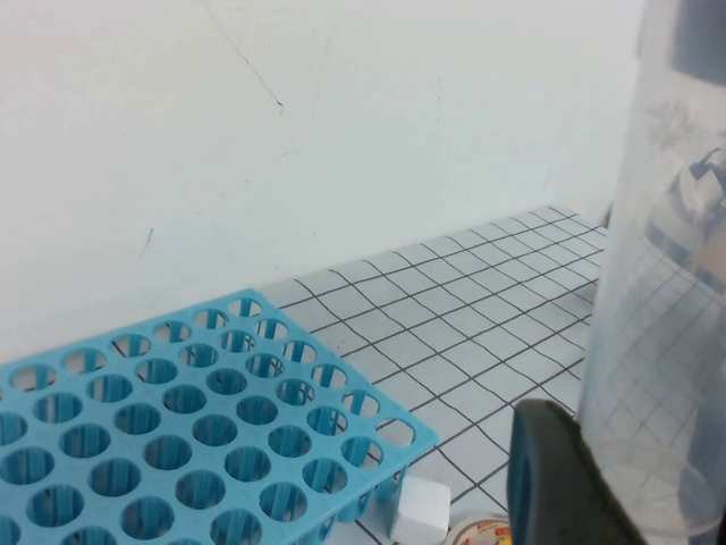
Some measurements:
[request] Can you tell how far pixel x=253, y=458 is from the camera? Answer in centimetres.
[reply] Maybe 41.9 cm.
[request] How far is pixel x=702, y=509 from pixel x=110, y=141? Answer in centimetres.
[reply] Around 44.2 cm.
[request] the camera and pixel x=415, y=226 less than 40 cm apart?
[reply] No.
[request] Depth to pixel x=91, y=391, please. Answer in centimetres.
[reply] Maybe 44.2 cm.
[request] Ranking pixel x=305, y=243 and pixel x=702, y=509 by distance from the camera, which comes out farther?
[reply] Pixel x=305, y=243 is further away.
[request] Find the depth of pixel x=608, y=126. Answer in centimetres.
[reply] I'd say 99.6 cm.
